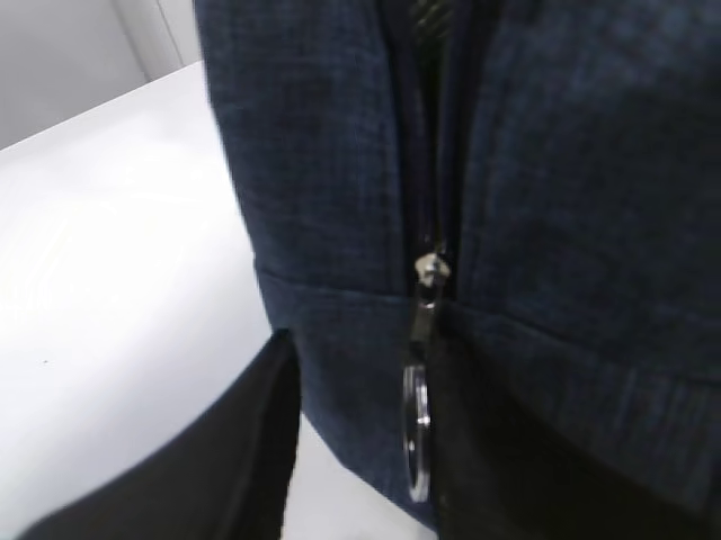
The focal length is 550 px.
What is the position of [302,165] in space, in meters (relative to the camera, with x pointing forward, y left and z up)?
(0.109, 0.012, 0.016)

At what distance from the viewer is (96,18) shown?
81.2 centimetres

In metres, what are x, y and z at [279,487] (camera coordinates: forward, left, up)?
(0.096, 0.014, -0.041)

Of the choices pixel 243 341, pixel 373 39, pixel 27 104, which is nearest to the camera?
pixel 373 39

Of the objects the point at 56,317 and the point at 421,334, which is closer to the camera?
the point at 421,334

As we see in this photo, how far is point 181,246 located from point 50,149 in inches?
12.17

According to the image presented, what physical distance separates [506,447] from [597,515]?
0.017 m

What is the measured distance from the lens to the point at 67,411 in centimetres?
26.8

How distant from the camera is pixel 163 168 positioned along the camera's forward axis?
46.9cm

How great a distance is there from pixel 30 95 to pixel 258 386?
82.9 cm

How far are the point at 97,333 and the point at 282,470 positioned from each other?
25.2 cm

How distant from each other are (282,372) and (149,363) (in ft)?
0.688

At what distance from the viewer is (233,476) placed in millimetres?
69

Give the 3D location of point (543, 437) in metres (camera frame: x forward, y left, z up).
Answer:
(0.078, -0.025, -0.026)

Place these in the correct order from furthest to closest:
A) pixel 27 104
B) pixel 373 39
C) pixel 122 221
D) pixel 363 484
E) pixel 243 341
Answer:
pixel 27 104 → pixel 122 221 → pixel 243 341 → pixel 363 484 → pixel 373 39

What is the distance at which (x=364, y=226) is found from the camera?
0.368ft

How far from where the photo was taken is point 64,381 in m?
0.285

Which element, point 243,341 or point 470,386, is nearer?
point 470,386

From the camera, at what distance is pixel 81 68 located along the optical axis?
80.0 centimetres

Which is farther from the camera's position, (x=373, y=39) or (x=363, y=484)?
(x=363, y=484)

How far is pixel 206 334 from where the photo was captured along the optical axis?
288 millimetres

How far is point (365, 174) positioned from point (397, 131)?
0.039 ft

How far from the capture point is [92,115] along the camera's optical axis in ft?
2.072
